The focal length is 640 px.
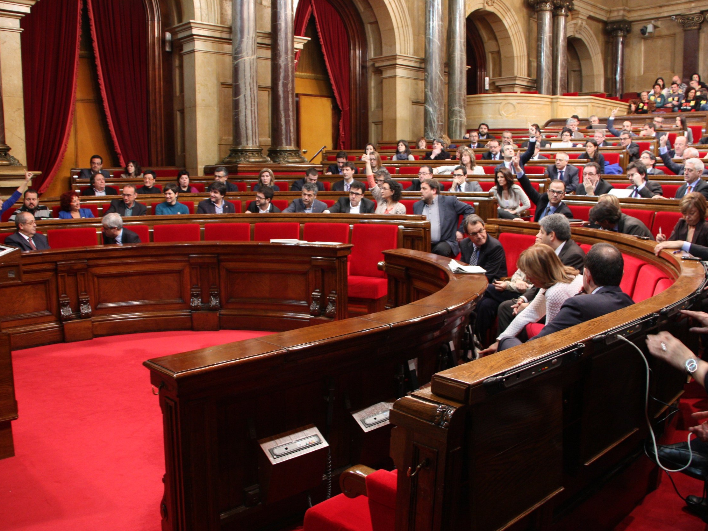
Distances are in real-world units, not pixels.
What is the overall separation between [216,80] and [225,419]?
9.62 metres

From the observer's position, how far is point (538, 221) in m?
5.72

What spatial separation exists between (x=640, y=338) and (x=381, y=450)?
1.09 meters

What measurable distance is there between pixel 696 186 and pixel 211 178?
6601 millimetres

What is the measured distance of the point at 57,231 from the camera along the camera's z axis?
532 centimetres

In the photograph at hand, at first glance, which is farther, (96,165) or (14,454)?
(96,165)

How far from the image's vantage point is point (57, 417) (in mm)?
3356

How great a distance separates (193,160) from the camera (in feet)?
35.2

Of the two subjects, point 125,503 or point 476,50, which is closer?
point 125,503

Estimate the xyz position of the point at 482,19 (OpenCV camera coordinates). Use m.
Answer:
(3.39, -6.47, 16.78)

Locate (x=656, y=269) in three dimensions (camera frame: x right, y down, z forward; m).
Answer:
(1.60, 0.02, 3.40)

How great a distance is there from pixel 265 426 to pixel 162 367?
45 cm

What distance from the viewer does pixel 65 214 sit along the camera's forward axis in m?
6.06

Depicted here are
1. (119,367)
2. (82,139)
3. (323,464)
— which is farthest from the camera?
(82,139)

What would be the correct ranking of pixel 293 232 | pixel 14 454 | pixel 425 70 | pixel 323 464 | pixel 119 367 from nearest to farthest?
pixel 323 464 < pixel 14 454 < pixel 119 367 < pixel 293 232 < pixel 425 70

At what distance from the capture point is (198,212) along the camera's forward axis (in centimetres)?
694

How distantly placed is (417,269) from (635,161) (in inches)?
126

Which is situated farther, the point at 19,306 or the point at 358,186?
the point at 358,186

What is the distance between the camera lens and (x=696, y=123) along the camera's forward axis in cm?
1286

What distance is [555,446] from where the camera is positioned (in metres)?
1.62

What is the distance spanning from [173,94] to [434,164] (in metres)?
4.95

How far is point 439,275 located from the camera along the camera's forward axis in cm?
376

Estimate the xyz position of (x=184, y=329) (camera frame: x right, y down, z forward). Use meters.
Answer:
(-1.37, 0.52, 5.12)
